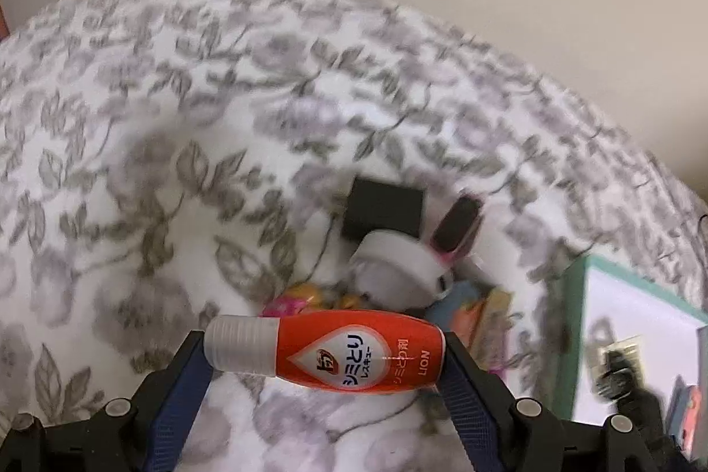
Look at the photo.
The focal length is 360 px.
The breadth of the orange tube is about 24 millimetres.
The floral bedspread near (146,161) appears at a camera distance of 251 millimetres.
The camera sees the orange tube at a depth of 100 millimetres.
